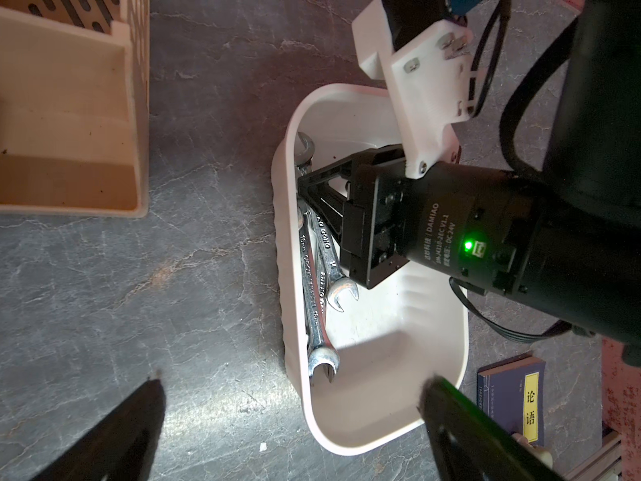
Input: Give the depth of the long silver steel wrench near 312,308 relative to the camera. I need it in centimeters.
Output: 24.2
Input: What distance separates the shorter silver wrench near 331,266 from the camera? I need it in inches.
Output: 10.0
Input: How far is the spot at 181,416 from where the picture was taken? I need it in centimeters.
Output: 19.8
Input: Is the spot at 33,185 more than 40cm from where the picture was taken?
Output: nope
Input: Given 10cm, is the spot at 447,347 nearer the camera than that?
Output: nope
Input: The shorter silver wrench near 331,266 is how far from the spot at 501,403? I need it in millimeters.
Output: 320
